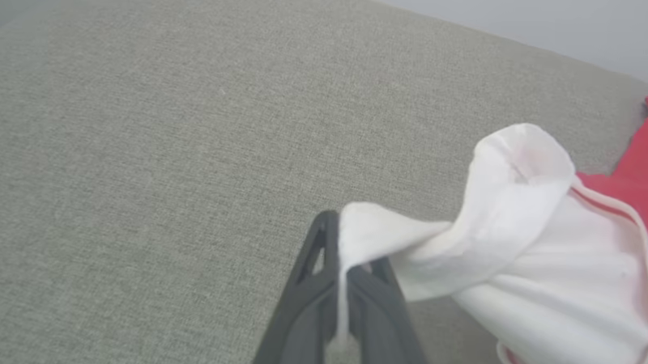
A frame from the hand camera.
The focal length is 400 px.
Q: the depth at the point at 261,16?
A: ~0.352 m
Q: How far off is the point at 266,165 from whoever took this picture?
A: ~0.225 m
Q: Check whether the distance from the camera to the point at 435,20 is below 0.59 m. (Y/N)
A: Y
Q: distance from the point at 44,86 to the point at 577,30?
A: ~0.650 m
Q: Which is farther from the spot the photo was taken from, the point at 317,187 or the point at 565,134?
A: The point at 565,134
